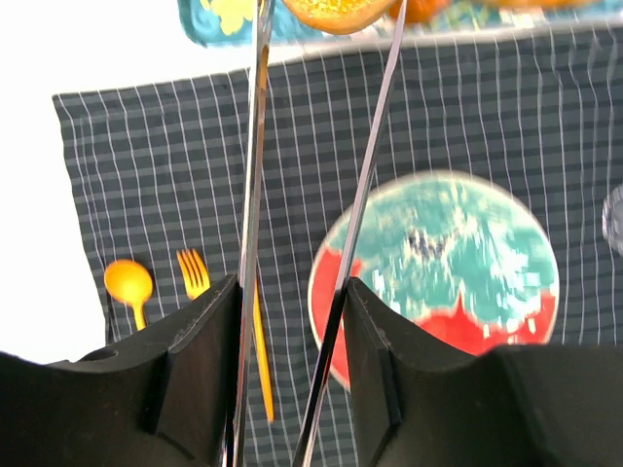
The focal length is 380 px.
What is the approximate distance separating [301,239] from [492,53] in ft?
0.745

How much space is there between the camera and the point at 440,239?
336 millimetres

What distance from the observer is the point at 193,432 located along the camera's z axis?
0.086m

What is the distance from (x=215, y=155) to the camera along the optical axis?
33.4 cm

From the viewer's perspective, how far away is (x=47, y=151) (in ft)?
1.099

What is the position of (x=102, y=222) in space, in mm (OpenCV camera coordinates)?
(-186, -16, 344)

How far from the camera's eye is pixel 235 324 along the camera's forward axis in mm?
133

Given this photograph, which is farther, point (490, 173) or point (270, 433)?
point (270, 433)

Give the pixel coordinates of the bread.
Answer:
(336, 12)

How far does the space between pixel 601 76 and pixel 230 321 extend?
14.81 inches

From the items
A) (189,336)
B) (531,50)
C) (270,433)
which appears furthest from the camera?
(270,433)

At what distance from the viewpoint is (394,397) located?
0.060 metres

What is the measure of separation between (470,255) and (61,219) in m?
0.372

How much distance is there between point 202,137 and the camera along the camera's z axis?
0.331 m

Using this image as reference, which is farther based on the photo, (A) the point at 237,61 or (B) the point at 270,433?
(B) the point at 270,433

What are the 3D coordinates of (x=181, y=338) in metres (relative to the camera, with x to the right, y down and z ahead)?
(-0.029, 0.022, 0.086)

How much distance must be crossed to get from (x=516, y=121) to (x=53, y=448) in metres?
0.374

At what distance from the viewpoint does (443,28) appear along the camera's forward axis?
0.316 metres
